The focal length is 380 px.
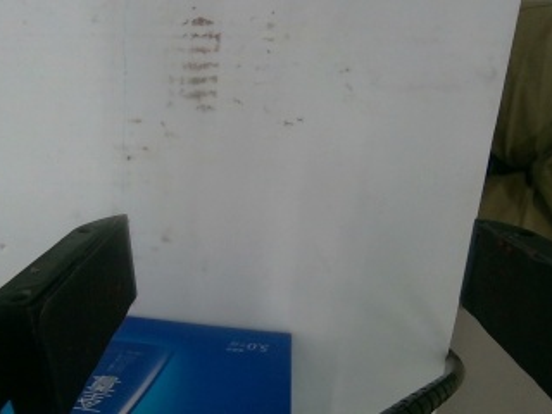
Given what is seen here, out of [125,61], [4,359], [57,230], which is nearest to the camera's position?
[4,359]

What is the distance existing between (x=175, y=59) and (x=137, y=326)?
8.73 inches

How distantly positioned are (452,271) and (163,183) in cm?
25.2

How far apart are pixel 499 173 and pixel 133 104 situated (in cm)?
39.3

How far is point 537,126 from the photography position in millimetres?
403

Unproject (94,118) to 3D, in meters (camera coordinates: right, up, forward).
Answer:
(-0.151, 0.074, 0.304)

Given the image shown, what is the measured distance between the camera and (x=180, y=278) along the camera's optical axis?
321mm

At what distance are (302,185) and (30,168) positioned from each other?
0.234 metres

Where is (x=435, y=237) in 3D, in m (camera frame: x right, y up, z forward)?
(0.130, -0.025, 0.313)

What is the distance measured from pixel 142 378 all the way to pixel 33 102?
0.787ft

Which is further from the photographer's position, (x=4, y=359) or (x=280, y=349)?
(x=280, y=349)

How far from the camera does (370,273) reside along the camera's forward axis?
12.53 inches

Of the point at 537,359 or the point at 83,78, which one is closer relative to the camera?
the point at 537,359

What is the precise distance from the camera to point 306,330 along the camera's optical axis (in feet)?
1.071

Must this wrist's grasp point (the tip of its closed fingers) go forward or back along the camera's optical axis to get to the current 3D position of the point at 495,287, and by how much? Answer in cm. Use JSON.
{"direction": "back", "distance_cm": 2.8}

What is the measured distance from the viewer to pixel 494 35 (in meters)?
0.289

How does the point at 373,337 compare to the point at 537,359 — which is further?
the point at 373,337

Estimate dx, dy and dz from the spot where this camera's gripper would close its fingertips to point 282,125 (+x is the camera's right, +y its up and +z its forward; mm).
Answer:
(0, 73, 188)

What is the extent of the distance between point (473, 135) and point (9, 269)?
413 mm

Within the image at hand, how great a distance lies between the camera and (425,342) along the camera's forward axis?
0.326m

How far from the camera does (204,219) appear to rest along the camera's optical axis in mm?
314

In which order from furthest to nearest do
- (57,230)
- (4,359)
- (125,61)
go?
(57,230), (125,61), (4,359)

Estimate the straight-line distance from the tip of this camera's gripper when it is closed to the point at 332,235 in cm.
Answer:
20.5

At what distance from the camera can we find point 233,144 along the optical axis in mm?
304

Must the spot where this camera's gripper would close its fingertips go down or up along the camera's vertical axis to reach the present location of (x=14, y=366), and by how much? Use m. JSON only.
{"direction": "down", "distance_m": 0.019}

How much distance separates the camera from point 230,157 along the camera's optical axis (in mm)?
306

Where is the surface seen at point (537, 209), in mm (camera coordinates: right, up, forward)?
(271, -3, 399)
